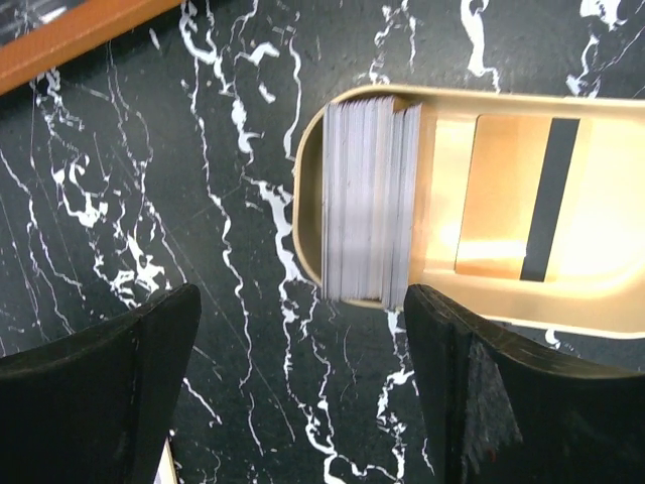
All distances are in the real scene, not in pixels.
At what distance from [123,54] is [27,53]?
45mm

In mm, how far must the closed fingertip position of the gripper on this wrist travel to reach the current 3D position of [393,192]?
55

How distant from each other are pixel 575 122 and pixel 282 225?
16.0cm

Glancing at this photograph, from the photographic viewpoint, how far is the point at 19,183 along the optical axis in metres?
0.255

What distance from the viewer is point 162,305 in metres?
0.113

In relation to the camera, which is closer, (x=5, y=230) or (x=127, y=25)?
(x=127, y=25)

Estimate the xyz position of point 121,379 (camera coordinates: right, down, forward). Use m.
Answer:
(-0.045, 0.030, 0.088)

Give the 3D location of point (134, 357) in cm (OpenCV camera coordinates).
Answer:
(-4.5, 2.7, 9.4)

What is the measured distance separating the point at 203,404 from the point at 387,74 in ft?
0.819

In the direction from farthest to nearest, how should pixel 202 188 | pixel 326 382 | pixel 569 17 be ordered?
1. pixel 326 382
2. pixel 202 188
3. pixel 569 17

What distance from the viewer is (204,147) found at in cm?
22.9

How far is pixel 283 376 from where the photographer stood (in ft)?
0.875

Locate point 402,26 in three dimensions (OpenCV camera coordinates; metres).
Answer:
(0.039, -0.108, 0.194)

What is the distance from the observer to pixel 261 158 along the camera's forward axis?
0.225m

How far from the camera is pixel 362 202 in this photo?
165mm

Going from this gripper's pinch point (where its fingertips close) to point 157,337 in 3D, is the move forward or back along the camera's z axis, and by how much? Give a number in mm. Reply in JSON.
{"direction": "back", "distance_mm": 42}

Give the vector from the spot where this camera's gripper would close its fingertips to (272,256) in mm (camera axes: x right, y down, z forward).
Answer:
(-23, -10, 93)

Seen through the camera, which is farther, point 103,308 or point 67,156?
point 103,308

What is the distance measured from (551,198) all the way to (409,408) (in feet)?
0.510

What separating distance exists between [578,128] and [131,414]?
8.54 inches

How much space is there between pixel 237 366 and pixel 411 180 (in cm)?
18.1

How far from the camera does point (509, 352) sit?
0.263 ft

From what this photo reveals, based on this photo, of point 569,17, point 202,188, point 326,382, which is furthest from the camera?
point 326,382

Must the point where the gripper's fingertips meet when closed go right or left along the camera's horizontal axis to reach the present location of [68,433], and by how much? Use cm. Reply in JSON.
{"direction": "left", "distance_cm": 3.6}

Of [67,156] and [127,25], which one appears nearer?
[127,25]

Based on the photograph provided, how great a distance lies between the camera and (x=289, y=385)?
0.268 meters

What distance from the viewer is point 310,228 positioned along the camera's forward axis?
196 mm
